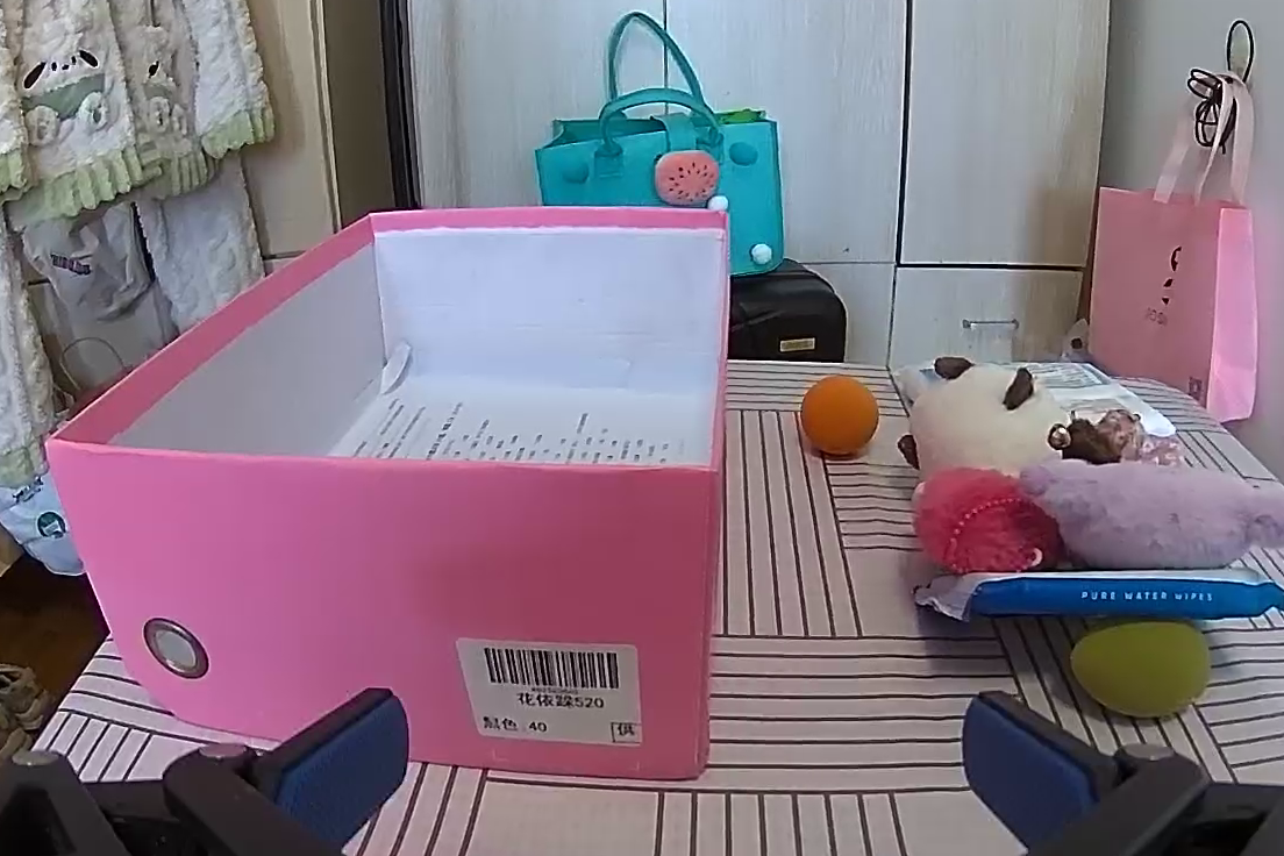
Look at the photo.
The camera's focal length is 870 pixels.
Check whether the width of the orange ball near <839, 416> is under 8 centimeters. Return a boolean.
True
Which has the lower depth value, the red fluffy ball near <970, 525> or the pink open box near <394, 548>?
The pink open box.
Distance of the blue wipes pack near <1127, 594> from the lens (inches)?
Approx. 10.1 inches.
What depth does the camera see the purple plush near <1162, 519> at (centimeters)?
Approx. 25.9 centimeters.
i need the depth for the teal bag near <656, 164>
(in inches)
Approx. 38.8 inches.
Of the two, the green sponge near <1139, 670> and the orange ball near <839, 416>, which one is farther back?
The orange ball.
